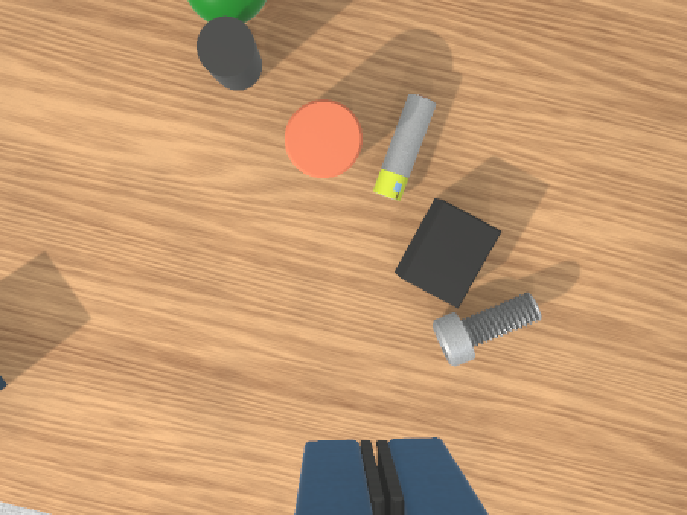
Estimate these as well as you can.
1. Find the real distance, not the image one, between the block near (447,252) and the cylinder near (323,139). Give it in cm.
Estimated: 8.1 centimetres.
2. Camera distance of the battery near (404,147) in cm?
Looks like 34.2 centimetres.
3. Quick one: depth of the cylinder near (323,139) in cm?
Close to 31.6 centimetres.
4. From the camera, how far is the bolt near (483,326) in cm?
Close to 35.3 centimetres.
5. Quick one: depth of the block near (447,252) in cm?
Approximately 34.1 centimetres.
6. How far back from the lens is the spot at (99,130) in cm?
34.6 centimetres from the camera.
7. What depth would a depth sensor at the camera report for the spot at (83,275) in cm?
About 35.5 centimetres from the camera.
